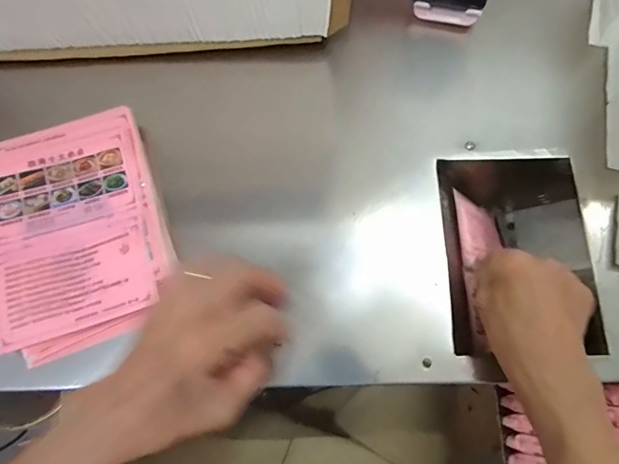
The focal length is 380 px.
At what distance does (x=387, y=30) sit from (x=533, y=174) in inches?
9.37

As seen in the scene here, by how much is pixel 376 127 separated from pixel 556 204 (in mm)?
243

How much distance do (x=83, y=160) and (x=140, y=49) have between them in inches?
5.06

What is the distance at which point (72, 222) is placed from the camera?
1.108 ft

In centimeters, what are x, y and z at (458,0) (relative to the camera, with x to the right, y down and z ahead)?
(14.8, -22.9, 36.6)

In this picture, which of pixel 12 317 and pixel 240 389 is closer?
pixel 240 389

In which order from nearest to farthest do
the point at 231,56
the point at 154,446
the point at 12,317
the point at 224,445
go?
the point at 154,446, the point at 12,317, the point at 231,56, the point at 224,445

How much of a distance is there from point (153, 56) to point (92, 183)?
0.483 ft

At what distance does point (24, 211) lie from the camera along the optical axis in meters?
0.341

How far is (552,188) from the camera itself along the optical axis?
0.431 meters

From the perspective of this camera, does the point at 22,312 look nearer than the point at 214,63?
Yes

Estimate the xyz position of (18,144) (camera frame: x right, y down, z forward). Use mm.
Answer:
(-248, -76, 355)

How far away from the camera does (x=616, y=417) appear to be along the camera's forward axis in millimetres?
304

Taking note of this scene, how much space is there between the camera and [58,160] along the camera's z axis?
350 millimetres

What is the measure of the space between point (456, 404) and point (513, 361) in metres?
0.762

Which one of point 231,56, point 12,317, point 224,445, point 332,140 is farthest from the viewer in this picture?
point 332,140

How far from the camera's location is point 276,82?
1.474 feet

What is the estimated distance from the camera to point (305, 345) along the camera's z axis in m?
0.654

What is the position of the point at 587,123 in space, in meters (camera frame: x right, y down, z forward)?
(0.300, -0.118, 0.385)

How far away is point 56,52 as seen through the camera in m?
0.389

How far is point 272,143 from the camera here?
0.547 m

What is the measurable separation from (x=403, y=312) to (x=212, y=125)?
396mm

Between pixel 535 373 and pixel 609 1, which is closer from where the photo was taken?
pixel 535 373
